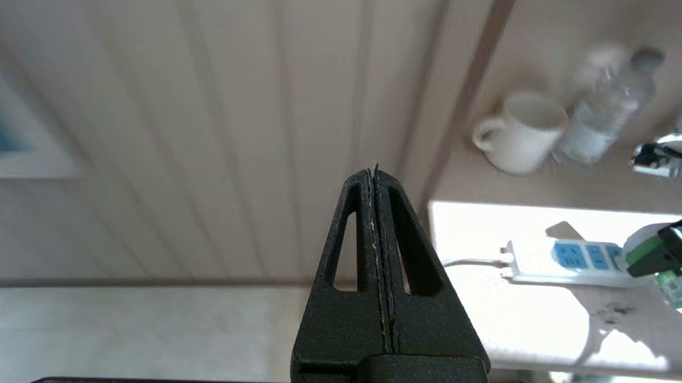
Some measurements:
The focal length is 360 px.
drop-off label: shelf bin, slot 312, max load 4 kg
Prompt: Which one's nearer, the strip at (x=558, y=258) or the point at (x=666, y=238)? Format: JSON
Response: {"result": "point at (x=666, y=238)"}

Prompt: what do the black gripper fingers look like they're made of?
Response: they look like they're made of black plastic.

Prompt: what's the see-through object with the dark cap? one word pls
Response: bottle

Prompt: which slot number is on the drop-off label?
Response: the label says slot 312.

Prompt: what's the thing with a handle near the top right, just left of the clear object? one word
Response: mug

